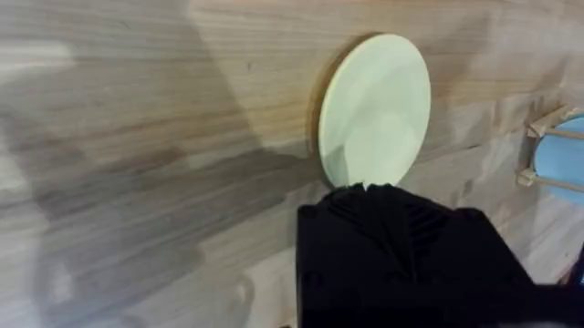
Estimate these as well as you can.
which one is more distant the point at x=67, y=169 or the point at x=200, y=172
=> the point at x=200, y=172
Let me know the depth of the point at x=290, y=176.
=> ~20.7 centimeters
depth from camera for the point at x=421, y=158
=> ~29.2 centimeters
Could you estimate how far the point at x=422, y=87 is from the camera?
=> ~25.2 centimeters
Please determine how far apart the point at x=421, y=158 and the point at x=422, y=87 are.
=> ~6.8 centimeters
